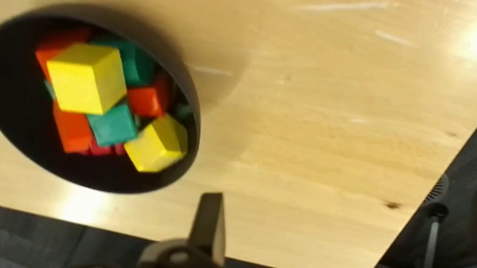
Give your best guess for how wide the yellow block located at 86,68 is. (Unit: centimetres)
5 cm

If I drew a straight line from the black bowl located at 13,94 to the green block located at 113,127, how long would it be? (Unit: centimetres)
9 cm

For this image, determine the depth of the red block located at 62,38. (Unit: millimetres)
336 mm

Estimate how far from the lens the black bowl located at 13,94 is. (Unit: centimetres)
36 cm

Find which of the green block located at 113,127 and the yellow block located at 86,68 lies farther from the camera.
the green block

